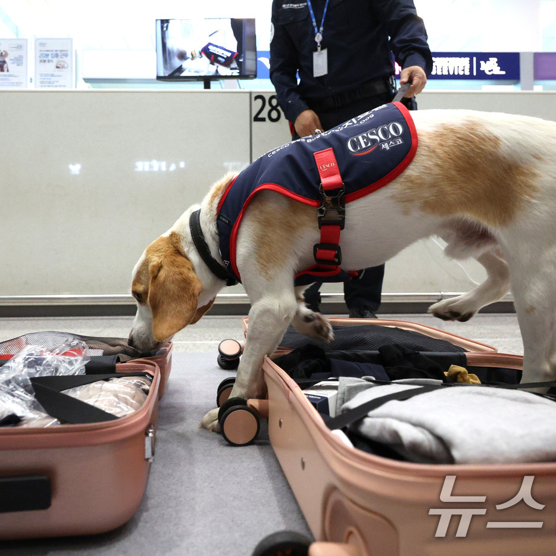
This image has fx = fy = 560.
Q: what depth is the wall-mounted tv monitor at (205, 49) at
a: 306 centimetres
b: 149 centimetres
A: a
